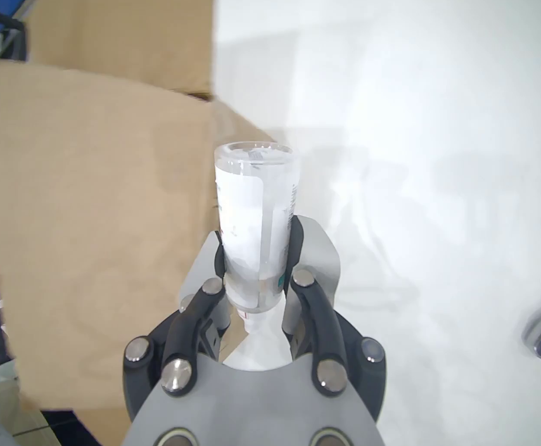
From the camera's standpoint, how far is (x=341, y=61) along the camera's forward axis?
0.239 meters

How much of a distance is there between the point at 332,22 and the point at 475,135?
0.204 meters

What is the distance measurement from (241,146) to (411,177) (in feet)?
0.672

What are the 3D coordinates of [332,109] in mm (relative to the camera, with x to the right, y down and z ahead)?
(74, -134, 249)

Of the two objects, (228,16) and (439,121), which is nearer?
(439,121)

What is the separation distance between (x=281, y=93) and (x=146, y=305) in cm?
28.2

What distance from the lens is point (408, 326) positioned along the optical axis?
237mm

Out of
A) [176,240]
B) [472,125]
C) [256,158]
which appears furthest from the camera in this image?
[472,125]

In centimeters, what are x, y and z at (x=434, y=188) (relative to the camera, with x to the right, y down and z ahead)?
(17.0, -3.5, 21.6)

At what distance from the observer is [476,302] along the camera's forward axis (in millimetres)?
208

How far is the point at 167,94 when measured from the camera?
109mm

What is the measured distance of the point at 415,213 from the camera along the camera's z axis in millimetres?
225

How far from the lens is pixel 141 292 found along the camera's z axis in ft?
0.442

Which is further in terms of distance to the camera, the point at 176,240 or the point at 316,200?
the point at 316,200

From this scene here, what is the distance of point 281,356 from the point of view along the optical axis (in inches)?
11.99

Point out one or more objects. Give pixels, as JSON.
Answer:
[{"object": "clear bottle", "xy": [252, 204]}]

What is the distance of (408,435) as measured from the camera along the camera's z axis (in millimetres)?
241

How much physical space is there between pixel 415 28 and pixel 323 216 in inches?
9.04
